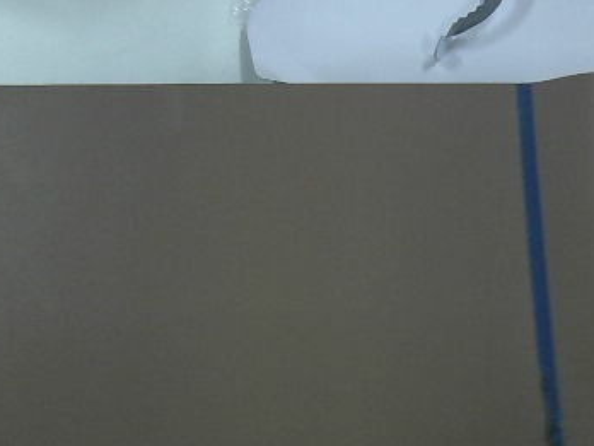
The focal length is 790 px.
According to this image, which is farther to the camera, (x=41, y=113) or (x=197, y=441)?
(x=41, y=113)

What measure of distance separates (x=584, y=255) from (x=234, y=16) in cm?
37.9

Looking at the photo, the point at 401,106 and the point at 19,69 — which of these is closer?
the point at 401,106

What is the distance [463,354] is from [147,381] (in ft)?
0.621

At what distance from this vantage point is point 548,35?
660 mm

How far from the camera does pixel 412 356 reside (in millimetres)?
466

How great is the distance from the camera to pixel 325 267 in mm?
496

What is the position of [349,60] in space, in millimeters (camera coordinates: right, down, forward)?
(44, -135, 671)

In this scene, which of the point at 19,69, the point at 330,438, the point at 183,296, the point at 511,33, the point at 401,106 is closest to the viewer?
the point at 330,438

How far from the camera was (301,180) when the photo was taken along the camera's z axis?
52.2 centimetres

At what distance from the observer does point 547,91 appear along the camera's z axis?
524mm

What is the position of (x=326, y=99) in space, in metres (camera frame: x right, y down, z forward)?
(0.021, -0.083, 0.543)

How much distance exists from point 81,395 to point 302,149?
0.675ft

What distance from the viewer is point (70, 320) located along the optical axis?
1.653ft

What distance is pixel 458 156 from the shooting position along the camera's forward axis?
514 mm

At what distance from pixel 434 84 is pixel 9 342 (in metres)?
0.317

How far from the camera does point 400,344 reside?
0.470 metres

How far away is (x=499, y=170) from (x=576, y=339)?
0.395ft

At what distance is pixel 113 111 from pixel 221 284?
0.148 metres

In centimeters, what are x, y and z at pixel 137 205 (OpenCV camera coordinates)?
(-10.2, -1.0, 52.9)

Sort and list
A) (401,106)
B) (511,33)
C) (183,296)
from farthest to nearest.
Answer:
(511,33) → (401,106) → (183,296)

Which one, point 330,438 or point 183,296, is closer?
point 330,438

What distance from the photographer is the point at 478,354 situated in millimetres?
461
